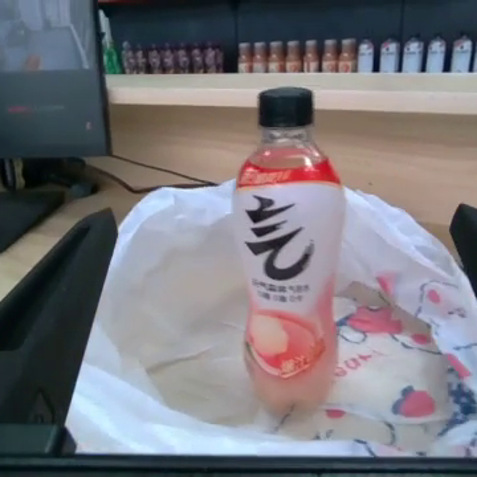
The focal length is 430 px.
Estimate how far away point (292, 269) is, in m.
0.239
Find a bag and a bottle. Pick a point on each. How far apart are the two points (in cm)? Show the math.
Bag: pixel (134, 398), depth ≈ 24.5 cm
Bottle: pixel (288, 211), depth ≈ 22.3 cm
Gap across the image ≈ 13.5 cm
Depth gap = 24.5 - 22.3 = 2.2 cm
Distance = √(gap across the image² + depth gap²) = √(13.5² + 2.2²) = 13.7 cm
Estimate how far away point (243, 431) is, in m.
0.275
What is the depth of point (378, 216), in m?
0.383
